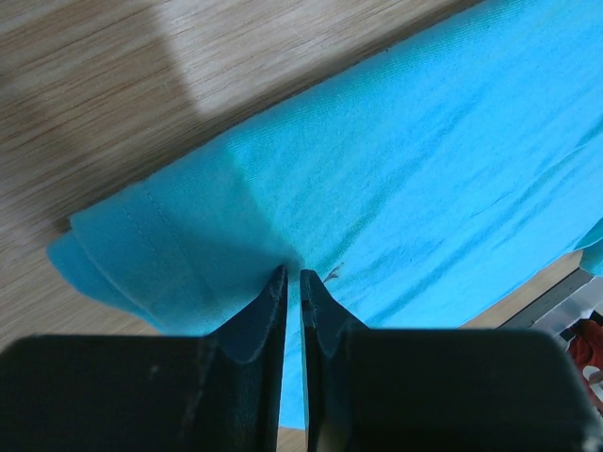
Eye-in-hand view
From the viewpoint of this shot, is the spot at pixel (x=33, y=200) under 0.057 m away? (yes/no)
No
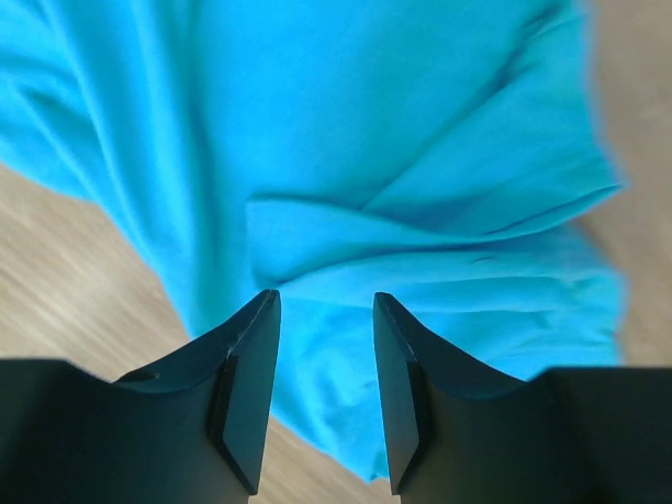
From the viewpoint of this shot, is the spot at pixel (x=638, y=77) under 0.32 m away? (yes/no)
Yes
